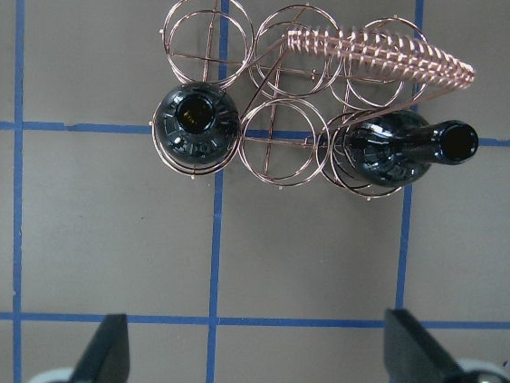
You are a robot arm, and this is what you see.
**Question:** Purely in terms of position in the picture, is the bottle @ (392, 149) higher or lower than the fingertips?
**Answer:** Higher.

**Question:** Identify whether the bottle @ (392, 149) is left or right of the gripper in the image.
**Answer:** Right.

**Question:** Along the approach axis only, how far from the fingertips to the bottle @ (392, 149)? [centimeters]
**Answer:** Roughly 18.0 centimeters.

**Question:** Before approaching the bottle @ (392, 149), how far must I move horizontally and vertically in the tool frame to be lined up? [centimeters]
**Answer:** Right by 12.4 centimeters, up by 5.5 centimeters.

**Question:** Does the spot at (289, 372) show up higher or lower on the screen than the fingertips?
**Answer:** Lower.

